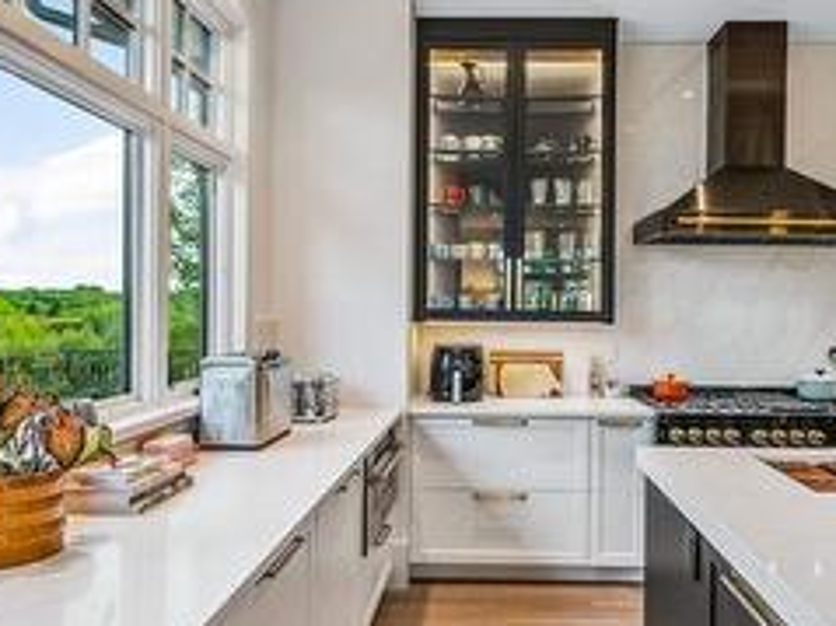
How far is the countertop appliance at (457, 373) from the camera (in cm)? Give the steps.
Endpoints: (456, 343), (456, 404)
True size: about 32.6 cm
Apparent size = 404 - 343 = 61 px
Focal length: about 740 px
Distance = focal length * true size / apparent size = 740 * 32.6 / 61 = 395.5 cm
